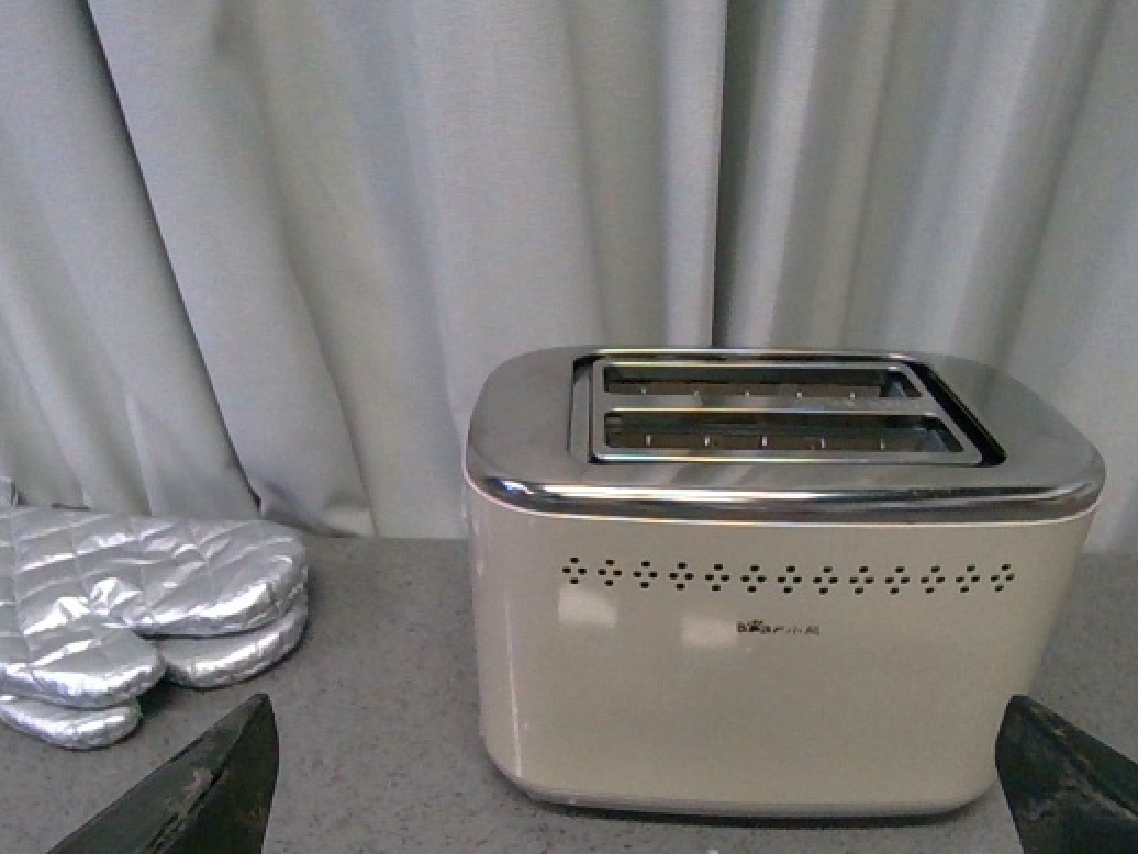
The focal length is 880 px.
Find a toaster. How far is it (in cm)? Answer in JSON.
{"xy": [774, 571], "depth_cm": 32.4}
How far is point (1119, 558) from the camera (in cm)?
59.7
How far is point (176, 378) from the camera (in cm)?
55.6
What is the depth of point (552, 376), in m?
0.400
